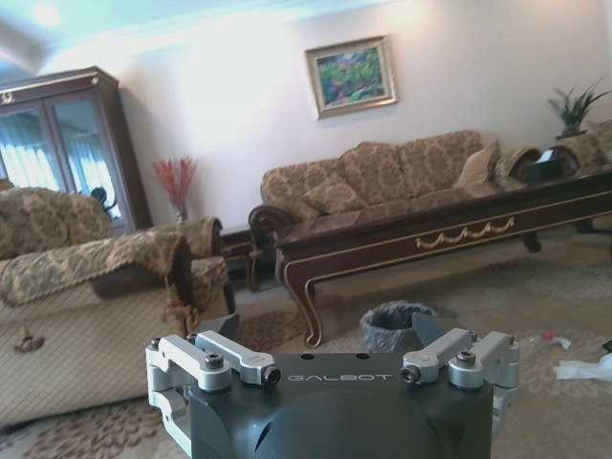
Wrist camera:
[request] Please tell me the depth of the point at (552,98) as seen from the camera.
[reply] 3.69 meters
[request] Give me the direct distance from the point at (11,137) to the point at (382,180).
[reply] 3.19 meters
[request] I want to know how far the point at (149,443) is from the point at (552,98).
[reply] 4.34 meters
[request] How much distance separates the camera from the point at (50,83)?
[reply] 3.06 meters
